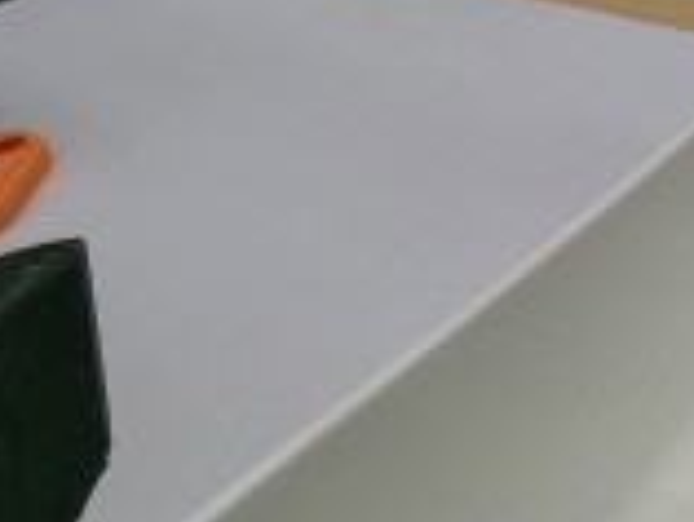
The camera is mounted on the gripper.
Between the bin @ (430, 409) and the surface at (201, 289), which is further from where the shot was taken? surface at (201, 289)
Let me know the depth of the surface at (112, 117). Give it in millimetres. 493
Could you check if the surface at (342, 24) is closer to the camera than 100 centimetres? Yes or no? yes
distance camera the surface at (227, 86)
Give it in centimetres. 50.2
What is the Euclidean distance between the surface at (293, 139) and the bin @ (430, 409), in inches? 11.3
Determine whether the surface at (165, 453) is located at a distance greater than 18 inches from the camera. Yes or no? no
